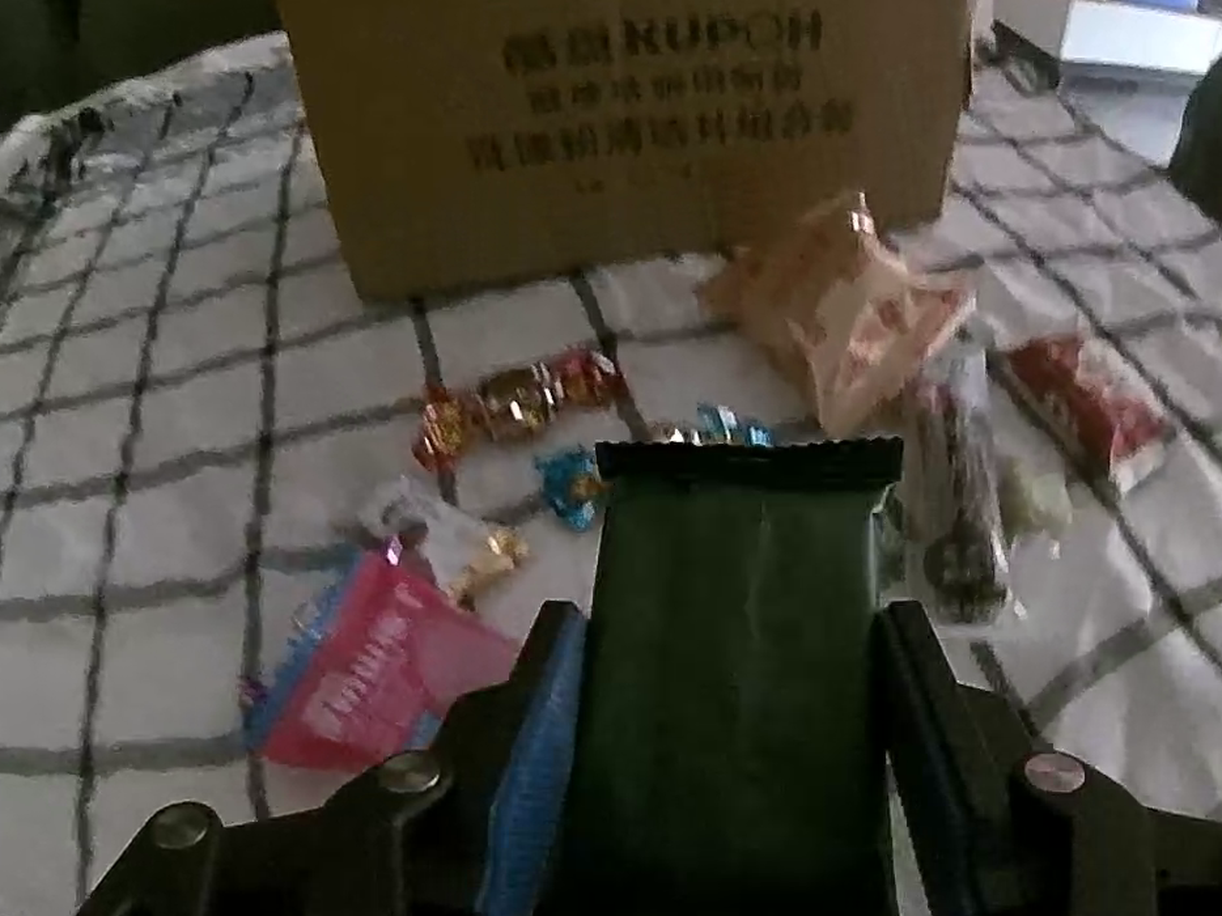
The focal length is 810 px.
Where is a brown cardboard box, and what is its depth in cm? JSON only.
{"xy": [629, 54], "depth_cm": 23.3}
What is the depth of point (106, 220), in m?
0.35
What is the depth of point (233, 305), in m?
0.28
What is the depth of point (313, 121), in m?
0.22
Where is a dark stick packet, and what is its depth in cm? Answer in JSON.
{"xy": [957, 499], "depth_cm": 20.3}
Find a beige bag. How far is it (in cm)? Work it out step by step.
Location: (845, 316)
Edge pixels: (773, 367), (894, 253)
Size in the image = sqrt((894 - 773)^2 + (367 - 253)^2) = 166 px
Real size: about 5.1 cm
Distance from the camera = focal length * real size / size in the image = 810 * 5.1 / 166 = 24.9 cm
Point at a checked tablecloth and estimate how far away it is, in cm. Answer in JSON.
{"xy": [87, 473], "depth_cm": 21.9}
